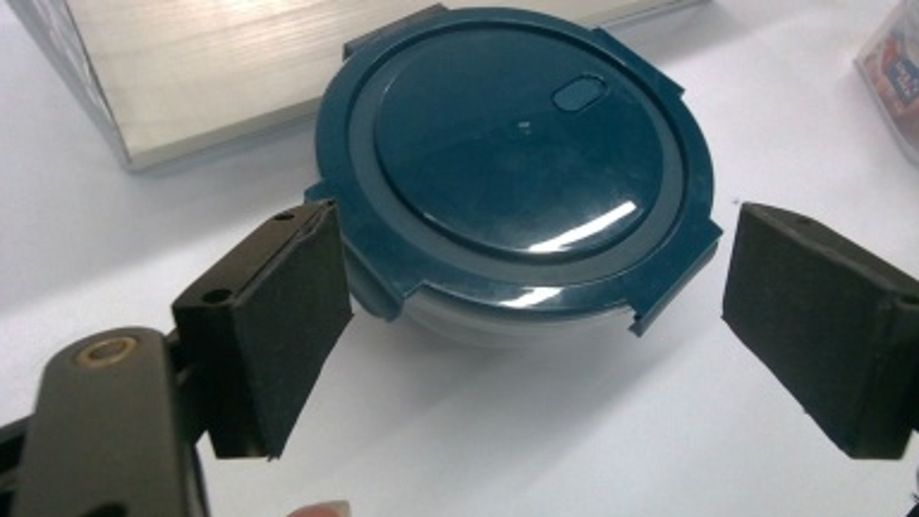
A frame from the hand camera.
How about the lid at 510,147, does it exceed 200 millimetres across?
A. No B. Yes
A.
